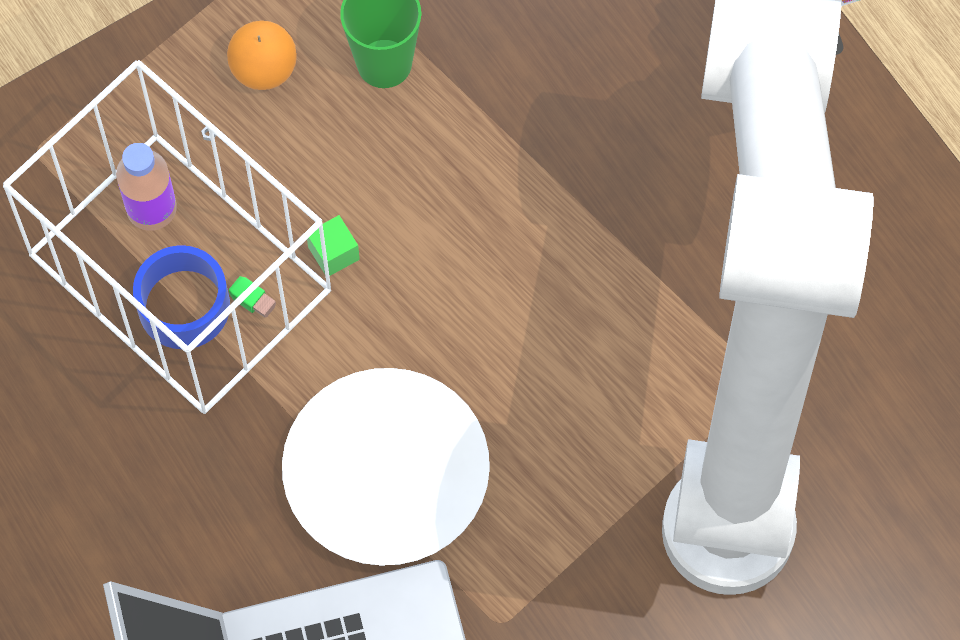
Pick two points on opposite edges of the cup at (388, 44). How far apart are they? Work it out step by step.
Actual span ≈ 6.6 cm
Edges: (349, 44), (415, 44)
Apparent span = 415 - 349 = 66 px
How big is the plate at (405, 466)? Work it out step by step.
Actual span ≈ 20.0 cm
Edges: (282, 466), (489, 466)
Apparent span = 489 - 282 = 207 px
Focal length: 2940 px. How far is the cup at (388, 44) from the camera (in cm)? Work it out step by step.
Depth = focal length × actual span / apparent span = 2940 × 6.6 / 66 = 294.0 cm
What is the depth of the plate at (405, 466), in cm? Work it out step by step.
Depth = focal length × actual span / apparent span = 2940 × 20.0 / 207 = 284.1 cm
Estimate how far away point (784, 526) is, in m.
2.694
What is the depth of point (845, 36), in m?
3.032
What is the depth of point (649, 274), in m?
2.937
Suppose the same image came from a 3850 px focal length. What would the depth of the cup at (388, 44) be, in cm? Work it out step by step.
Depth = focal length × actual span / apparent span = 3850 × 6.6 / 66 = 385.0 cm
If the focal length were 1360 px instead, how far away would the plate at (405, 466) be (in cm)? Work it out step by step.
Depth = focal length × actual span / apparent span = 1360 × 20.0 / 207 = 131.4 cm
